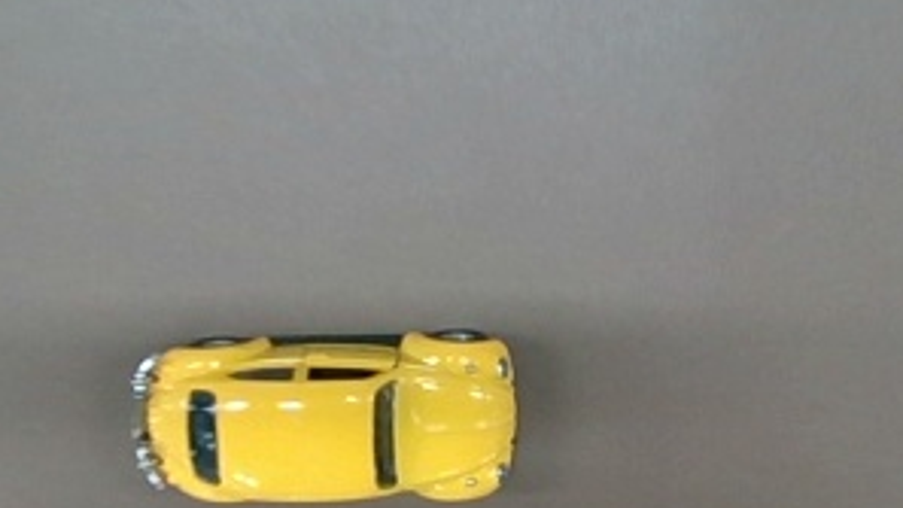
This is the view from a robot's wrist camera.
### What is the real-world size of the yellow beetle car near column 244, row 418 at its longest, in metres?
0.106m.

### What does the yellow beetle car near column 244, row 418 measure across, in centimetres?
4.6cm.

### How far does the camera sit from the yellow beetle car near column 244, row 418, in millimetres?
315mm.

